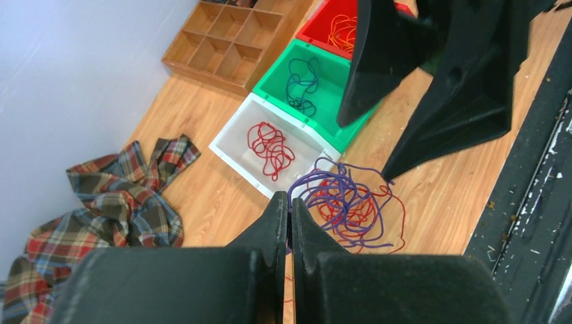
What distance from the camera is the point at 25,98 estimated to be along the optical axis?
19.96 inches

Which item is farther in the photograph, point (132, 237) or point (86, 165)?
point (86, 165)

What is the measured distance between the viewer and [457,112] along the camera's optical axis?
169 mm

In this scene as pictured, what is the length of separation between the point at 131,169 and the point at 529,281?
0.704m

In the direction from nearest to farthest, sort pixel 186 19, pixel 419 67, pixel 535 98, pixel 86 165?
pixel 419 67, pixel 535 98, pixel 86 165, pixel 186 19

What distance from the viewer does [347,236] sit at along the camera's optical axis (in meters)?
0.436

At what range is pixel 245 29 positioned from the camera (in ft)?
2.021

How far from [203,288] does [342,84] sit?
511 mm

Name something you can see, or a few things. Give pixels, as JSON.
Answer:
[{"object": "purple cable", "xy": [337, 195]}]

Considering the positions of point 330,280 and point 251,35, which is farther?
point 251,35

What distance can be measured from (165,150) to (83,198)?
0.213m

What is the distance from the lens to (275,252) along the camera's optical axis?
7.4 centimetres

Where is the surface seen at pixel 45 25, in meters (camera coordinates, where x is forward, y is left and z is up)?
(0.492, 0.419, 0.238)

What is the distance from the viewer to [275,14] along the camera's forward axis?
588mm

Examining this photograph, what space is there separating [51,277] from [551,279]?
30.17 inches

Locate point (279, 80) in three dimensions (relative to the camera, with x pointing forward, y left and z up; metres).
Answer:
(0.518, 0.021, 0.150)

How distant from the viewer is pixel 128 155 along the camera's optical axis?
65.0 cm

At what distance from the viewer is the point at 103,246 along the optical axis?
1.718ft
